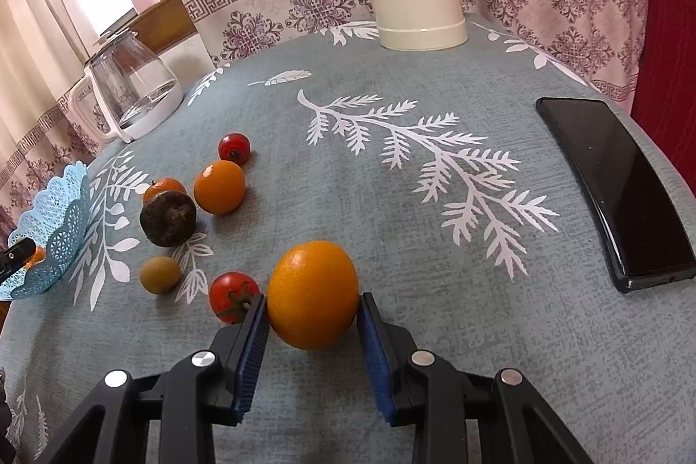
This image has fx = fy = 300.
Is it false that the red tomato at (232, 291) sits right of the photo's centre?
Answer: yes
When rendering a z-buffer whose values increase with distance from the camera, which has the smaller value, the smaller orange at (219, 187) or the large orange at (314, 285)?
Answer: the large orange
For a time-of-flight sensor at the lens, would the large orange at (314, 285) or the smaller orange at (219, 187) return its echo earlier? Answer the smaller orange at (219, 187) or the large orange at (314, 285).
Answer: the large orange
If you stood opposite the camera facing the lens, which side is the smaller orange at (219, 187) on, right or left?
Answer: right
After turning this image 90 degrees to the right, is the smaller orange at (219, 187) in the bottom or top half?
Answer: top
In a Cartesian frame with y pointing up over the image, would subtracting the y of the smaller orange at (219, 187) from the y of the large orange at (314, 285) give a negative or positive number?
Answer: negative
